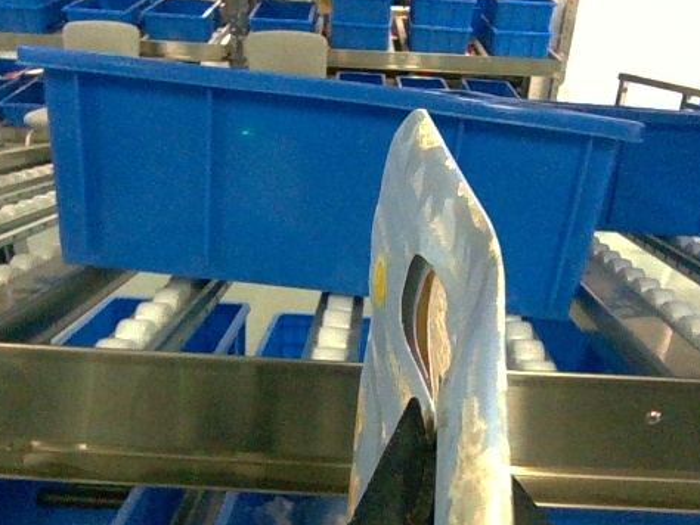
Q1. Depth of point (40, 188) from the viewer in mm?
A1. 1078 mm.

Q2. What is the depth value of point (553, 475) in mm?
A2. 374 mm.

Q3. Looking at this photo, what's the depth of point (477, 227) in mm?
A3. 83 mm.

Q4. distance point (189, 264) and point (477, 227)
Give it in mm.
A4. 448 mm.

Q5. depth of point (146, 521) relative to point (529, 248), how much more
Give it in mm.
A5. 348 mm.

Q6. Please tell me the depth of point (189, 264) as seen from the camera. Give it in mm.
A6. 505 mm.

